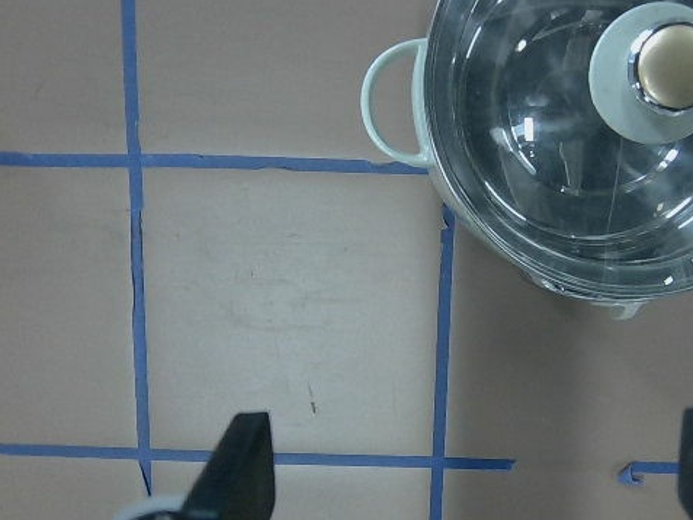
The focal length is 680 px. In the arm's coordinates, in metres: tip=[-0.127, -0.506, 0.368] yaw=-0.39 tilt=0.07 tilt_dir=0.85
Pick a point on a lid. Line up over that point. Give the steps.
Lid: pixel (561, 135)
Where the gripper would land: (440, 249)
Offset right in the image ≈ 0.080 m
Offset up in the image ≈ 0.082 m
Image right, in the arm's axes = (cos(yaw), sin(yaw)) = (cos(-0.39), sin(-0.39)) = (0.925, -0.380)
Image up, in the arm's axes = (-sin(yaw), cos(yaw)) = (0.380, 0.925)
Move = offset right × image right + offset up × image up = 0.080 × (0.925, -0.380) + 0.082 × (0.380, 0.925) = (0.105, 0.045) m
New position = tip + move = (-0.127, -0.506) + (0.105, 0.045) = (-0.022, -0.461) m
Length of the move = √(0.105² + 0.045²) = 0.114 m
Lined up before moving (within 0.02 m)? 0.114 ≥ 0.02, so no
